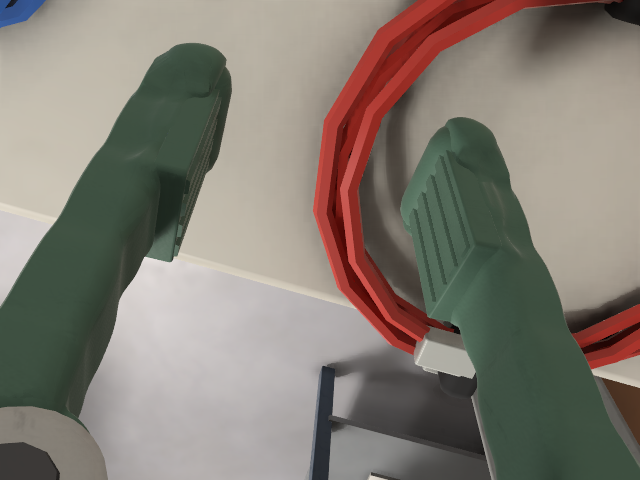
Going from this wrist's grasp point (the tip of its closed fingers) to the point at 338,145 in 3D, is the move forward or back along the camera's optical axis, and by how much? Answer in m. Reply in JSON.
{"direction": "forward", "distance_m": 0.029}

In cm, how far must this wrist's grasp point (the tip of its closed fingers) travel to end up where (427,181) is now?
2.5

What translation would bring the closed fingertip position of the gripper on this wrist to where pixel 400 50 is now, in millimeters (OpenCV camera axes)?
(20, -28, 20)

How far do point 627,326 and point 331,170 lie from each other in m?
0.108

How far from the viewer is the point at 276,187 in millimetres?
183

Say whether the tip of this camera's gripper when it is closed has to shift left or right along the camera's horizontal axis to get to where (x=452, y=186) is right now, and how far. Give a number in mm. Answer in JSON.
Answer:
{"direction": "right", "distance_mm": 26}

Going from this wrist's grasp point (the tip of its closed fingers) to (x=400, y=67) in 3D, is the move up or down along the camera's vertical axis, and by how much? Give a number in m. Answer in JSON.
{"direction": "up", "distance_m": 0.023}

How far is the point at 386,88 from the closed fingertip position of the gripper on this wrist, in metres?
0.030

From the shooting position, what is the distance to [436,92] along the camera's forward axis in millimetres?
167

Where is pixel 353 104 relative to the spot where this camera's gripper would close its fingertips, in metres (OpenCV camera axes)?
(0.008, -0.014, 0.023)

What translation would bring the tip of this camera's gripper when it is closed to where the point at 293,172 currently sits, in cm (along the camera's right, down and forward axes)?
(-0.9, 0.1, 4.6)

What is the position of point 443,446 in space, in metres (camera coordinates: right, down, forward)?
(0.329, 0.550, 1.566)

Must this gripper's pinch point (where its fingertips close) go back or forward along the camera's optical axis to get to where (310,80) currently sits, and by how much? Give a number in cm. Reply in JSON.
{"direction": "forward", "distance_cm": 3.4}

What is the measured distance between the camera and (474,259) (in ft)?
0.349

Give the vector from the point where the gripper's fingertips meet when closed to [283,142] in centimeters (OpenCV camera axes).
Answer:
(-1.2, -0.7, 4.2)

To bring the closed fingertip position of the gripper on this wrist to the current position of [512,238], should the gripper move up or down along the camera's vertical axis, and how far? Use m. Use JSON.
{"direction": "down", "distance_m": 0.022}

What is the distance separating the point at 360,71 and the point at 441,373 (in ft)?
0.330

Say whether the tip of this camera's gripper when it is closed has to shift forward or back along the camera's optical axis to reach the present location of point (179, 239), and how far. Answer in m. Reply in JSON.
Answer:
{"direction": "back", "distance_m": 0.027}

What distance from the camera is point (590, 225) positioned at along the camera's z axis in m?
0.182
